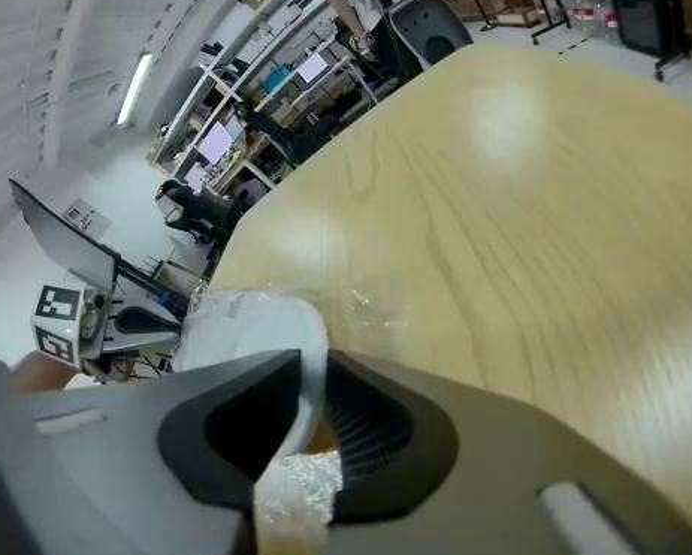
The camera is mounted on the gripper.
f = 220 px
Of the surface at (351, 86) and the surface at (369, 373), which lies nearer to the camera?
The surface at (369, 373) is nearer.
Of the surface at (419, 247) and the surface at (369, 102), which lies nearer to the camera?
The surface at (419, 247) is nearer.
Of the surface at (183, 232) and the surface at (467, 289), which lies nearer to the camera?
The surface at (467, 289) is nearer.
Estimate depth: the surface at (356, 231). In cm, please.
That's 19.7 centimeters.
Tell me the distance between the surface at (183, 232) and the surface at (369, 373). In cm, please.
The distance is about 385.1 centimeters.
